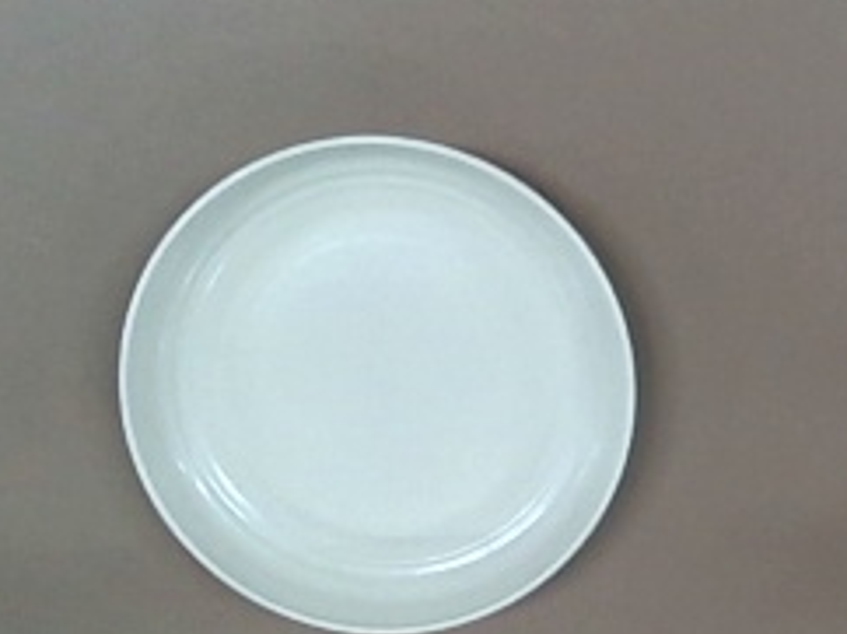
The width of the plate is 198mm.
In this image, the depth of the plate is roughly 538mm.
